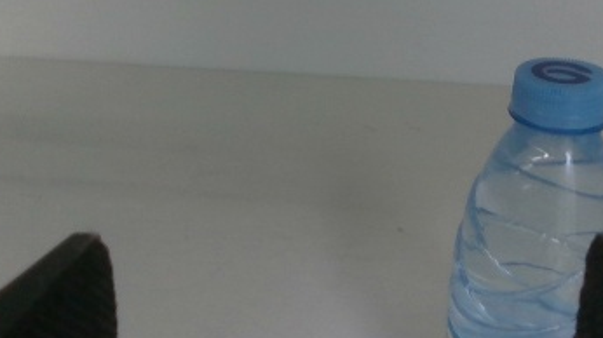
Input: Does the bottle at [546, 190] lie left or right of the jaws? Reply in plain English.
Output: Confirmed: right.
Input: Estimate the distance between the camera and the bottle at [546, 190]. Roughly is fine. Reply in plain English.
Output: 25 centimeters, roughly.
